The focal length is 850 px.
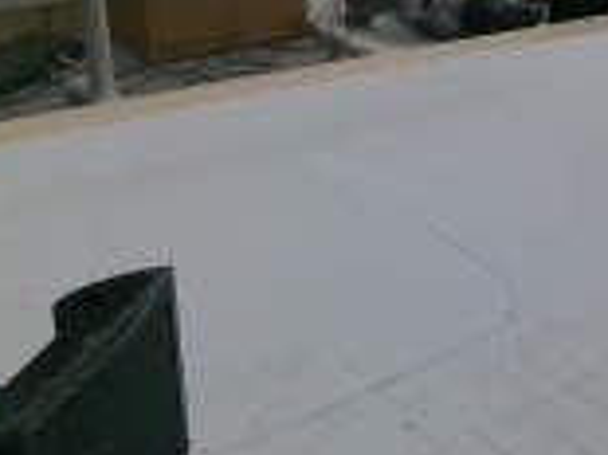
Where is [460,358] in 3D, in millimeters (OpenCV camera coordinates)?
(50, 42, 266)

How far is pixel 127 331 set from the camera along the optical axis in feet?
0.285

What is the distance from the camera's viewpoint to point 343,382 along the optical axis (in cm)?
25.6

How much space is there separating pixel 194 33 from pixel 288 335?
7.495 feet

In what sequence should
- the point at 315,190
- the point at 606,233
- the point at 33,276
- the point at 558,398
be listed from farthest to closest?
the point at 315,190 > the point at 606,233 > the point at 33,276 > the point at 558,398

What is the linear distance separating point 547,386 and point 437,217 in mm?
111

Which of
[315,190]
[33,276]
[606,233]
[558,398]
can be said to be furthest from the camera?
[315,190]

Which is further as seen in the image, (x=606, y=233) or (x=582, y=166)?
(x=582, y=166)

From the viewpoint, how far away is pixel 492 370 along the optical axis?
260mm

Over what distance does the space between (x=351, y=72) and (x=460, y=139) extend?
10.7cm

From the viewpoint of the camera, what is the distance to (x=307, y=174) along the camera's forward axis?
38.1 centimetres

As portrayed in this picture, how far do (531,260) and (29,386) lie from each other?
0.874 feet

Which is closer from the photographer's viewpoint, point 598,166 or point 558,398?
point 558,398

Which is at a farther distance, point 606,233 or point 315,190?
point 315,190

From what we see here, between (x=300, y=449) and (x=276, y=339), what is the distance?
0.167 ft

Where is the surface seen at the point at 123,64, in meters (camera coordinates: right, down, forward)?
(-0.477, -0.437, 2.424)

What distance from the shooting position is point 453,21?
2507mm

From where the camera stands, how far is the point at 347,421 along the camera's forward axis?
241 mm

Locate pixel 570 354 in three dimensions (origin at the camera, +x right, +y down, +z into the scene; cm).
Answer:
(8.7, 4.1, 26.7)

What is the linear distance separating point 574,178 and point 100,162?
0.212m

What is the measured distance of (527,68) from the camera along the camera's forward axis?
1.695 ft

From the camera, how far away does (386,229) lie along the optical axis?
1.112 feet

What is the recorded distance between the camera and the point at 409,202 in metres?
0.359
